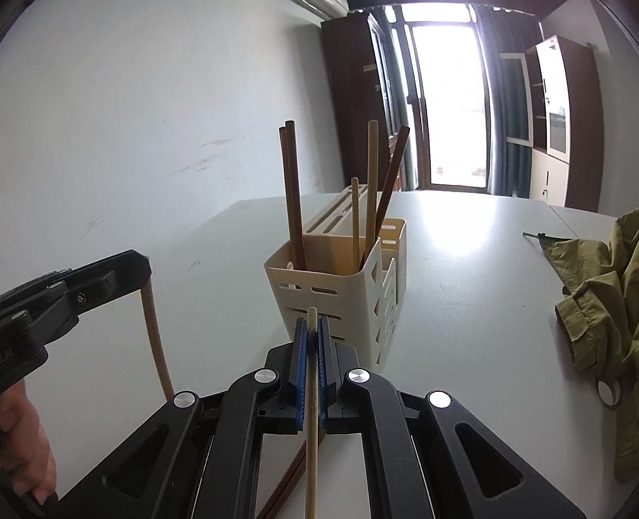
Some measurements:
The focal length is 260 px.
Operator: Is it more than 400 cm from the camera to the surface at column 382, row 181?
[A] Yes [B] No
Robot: [B] No
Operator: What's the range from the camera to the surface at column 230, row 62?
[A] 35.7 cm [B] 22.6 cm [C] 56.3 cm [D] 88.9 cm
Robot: [D] 88.9 cm
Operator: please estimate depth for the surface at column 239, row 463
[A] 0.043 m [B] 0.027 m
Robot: [A] 0.043 m
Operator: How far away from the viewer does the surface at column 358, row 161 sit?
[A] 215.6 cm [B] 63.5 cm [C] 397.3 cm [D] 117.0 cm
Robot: [A] 215.6 cm
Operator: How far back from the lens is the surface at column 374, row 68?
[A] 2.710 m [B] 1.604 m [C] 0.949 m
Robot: [B] 1.604 m
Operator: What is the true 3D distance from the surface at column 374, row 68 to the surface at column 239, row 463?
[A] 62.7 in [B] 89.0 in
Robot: [B] 89.0 in
